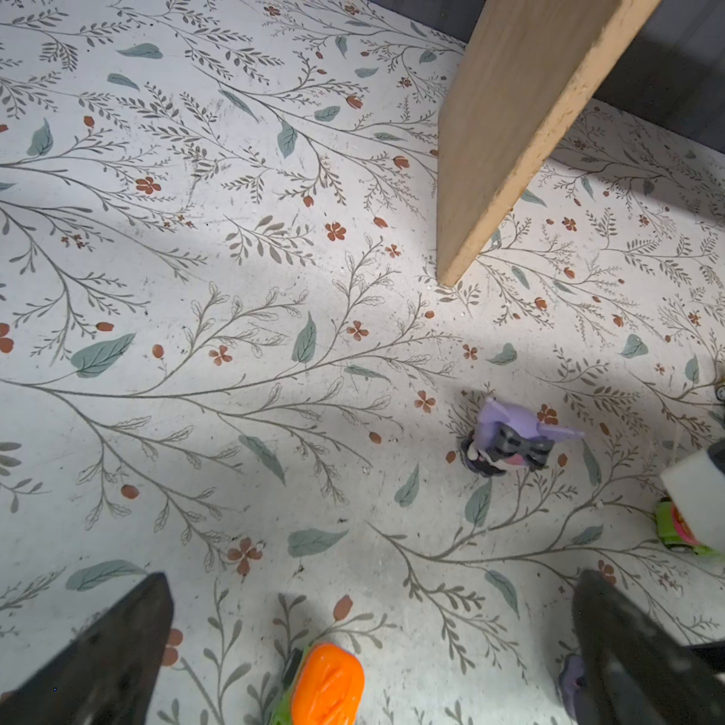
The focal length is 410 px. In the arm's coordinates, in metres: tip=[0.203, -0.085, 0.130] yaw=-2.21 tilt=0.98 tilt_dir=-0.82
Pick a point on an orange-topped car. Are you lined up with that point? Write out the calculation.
Orange-topped car: pixel (325, 684)
Where the gripper would land, going straight down: (301, 598)
Offset right in the image: about 0.007 m
Offset up in the image: about -0.028 m
Image right, in the arm's axes = (cos(yaw), sin(yaw)) = (cos(-2.21), sin(-2.21)) = (-0.597, -0.803)
Image up, in the arm's axes = (-sin(yaw), cos(yaw)) = (0.803, -0.597)
Move = offset right * image right + offset up * image up = 0.007 * (-0.597, -0.803) + (-0.028) * (0.803, -0.597) = (-0.027, 0.011) m
New position = tip + move = (0.203, -0.085) + (-0.027, 0.011) = (0.176, -0.074) m
Length of the move = sqrt((-0.027)^2 + 0.011^2) = 0.029 m
Lined up (within 0.02 m)? 0.029 >= 0.02, so no
